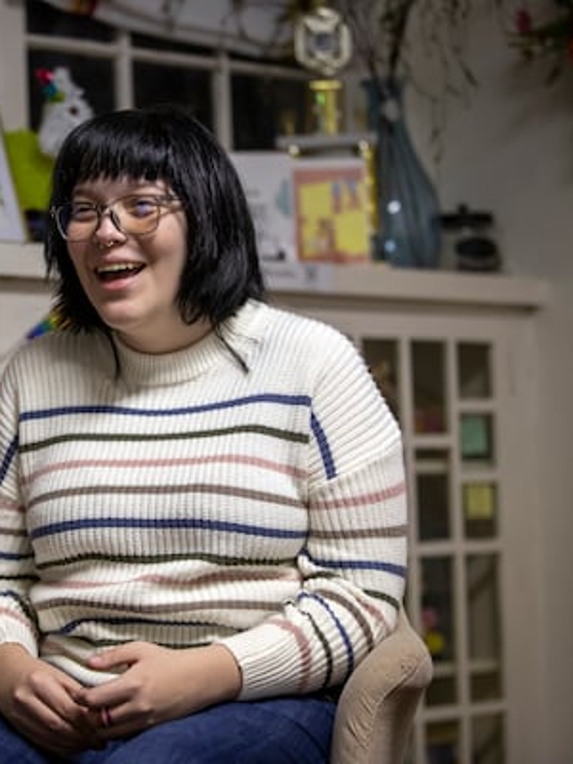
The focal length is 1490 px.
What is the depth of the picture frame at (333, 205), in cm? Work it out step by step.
Edge pixels: (333, 159), (333, 263)
True size: about 22.7 cm
Size in pixels = 263 - 159 = 104 px
Distance = focal length * true size / size in pixels = 1490 * 22.7 / 104 = 325.2 cm
